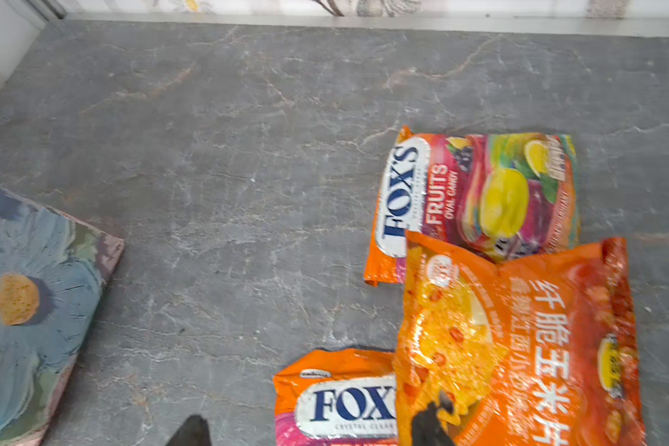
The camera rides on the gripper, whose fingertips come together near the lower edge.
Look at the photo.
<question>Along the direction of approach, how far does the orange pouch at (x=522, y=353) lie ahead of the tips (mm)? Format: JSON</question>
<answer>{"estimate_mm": 96}</answer>
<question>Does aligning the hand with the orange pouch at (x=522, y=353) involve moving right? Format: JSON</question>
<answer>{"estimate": true}</answer>
